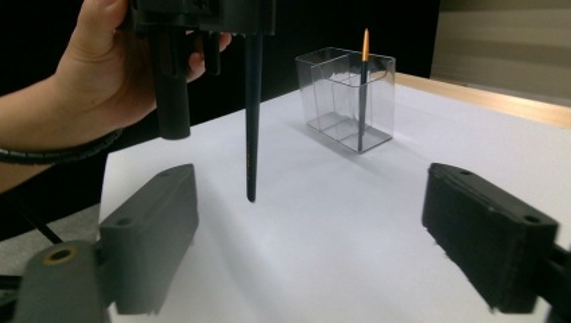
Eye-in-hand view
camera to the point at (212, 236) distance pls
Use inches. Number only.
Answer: 11.1
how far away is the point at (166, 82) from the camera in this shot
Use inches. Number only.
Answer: 8.1
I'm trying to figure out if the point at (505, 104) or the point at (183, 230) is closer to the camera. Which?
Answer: point at (183, 230)
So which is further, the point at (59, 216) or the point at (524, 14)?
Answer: point at (59, 216)
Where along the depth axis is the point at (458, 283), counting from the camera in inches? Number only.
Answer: 7.8
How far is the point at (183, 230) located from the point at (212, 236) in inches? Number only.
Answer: 8.0
